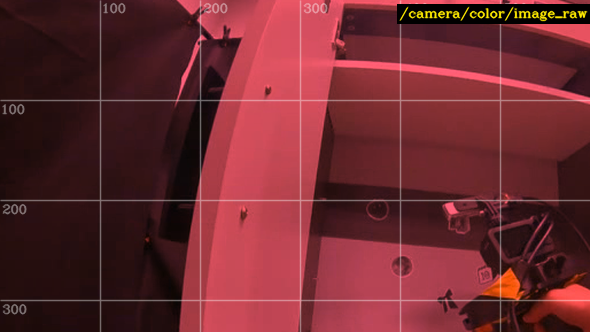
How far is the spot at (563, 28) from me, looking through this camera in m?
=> I'd estimate 0.483 meters.
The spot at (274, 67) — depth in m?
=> Maybe 0.244 meters.
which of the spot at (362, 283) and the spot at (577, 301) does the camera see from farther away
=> That's the spot at (362, 283).
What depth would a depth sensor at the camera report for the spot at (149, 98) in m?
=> 0.935 meters or so.
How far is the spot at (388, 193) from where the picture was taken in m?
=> Looks like 0.651 meters.
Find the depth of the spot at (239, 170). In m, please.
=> Somewhere near 0.195 meters.
